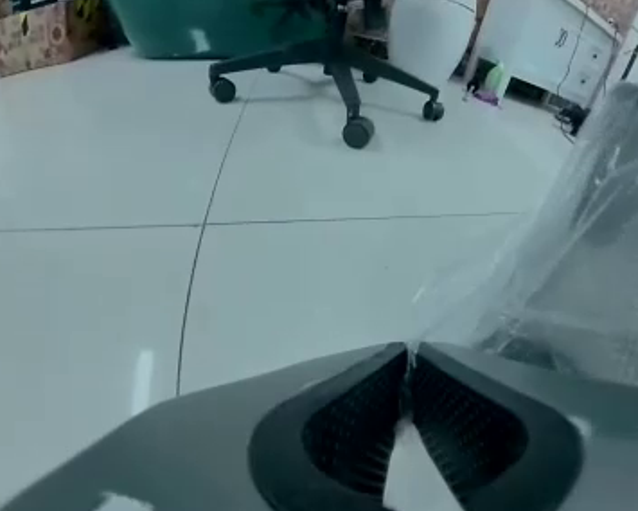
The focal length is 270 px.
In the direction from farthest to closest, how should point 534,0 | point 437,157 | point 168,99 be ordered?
point 534,0 → point 168,99 → point 437,157

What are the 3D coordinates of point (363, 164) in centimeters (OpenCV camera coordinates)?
(8.1, -17.5, 50.3)

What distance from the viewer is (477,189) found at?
48.0cm

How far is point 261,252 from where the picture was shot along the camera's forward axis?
34.8cm

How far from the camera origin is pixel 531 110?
1.199 metres

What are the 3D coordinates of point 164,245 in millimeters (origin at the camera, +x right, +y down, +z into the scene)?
(-195, -8, 345)

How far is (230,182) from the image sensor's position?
0.436m

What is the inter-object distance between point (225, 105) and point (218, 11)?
1.908ft

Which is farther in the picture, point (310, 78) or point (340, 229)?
point (310, 78)

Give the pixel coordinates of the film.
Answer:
(565,231)

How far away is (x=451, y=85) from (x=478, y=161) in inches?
39.74

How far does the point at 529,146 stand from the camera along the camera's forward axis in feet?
2.345

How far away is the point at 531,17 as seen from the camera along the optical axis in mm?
860

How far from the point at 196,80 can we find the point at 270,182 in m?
0.654

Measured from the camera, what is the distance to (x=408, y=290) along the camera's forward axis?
31.6cm

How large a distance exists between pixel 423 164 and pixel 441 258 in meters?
0.271

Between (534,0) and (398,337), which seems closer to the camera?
(398,337)

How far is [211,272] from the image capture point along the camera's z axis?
0.324m
